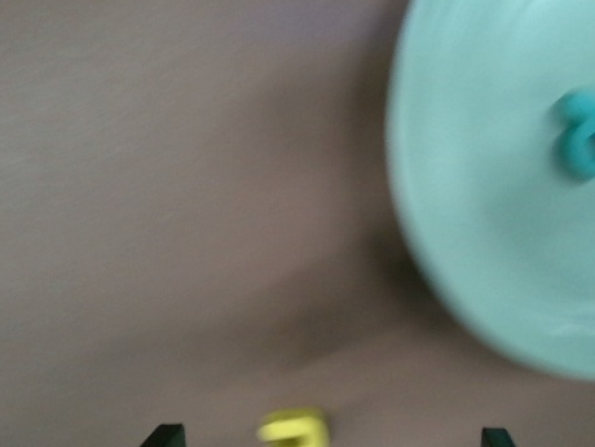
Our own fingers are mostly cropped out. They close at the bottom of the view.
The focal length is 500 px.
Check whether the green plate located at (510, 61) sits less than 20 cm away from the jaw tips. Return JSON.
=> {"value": true}
